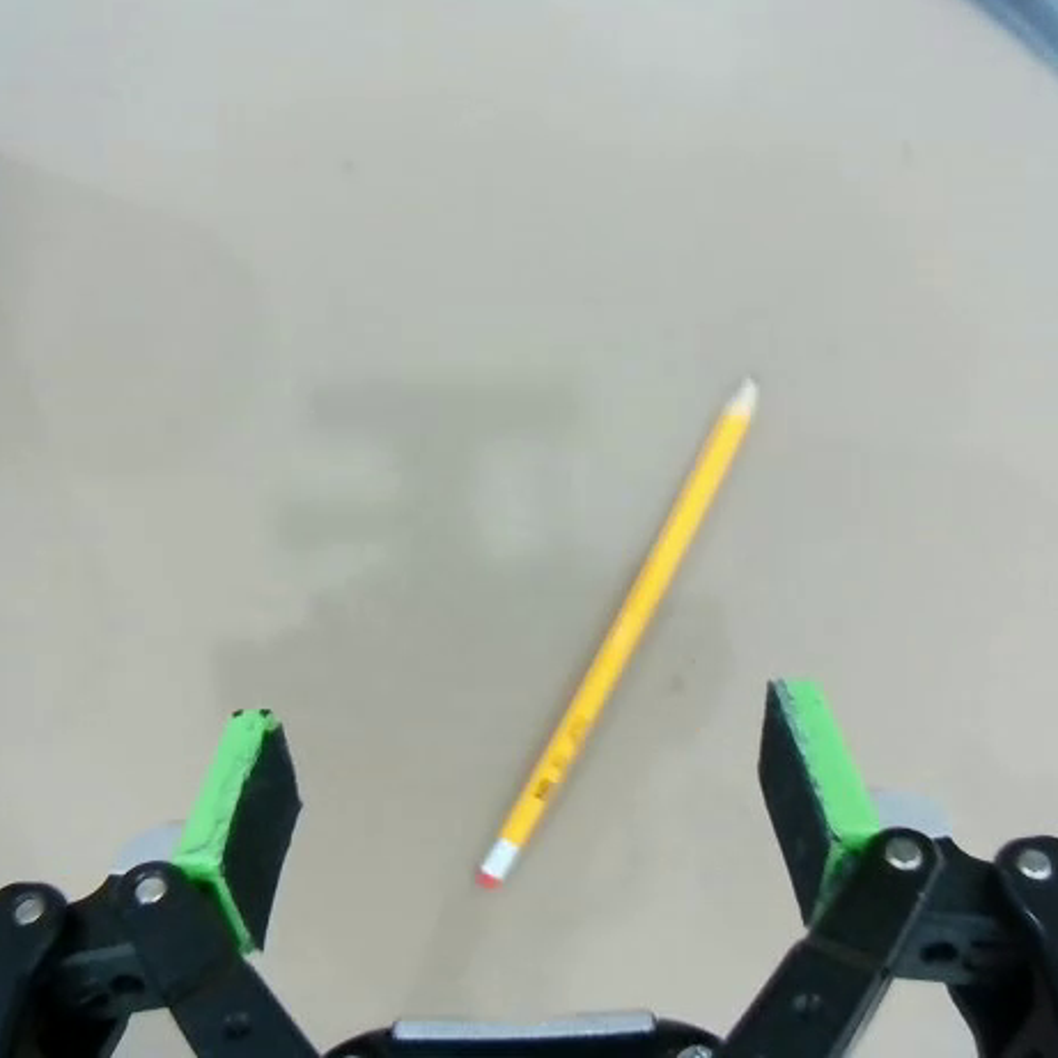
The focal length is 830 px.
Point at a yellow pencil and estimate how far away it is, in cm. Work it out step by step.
Location: (623, 629)
Opposite edges: (488, 887), (756, 385)
Span in the image = sqrt((756 - 488)**2 + (887 - 385)**2) = 569 px
Real span ~ 18.8 cm
Distance from the camera = focal length * real span / span in the image = 830 * 18.8 / 569 = 27.4 cm
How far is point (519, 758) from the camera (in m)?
0.26
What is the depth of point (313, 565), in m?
0.24
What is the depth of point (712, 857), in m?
0.27
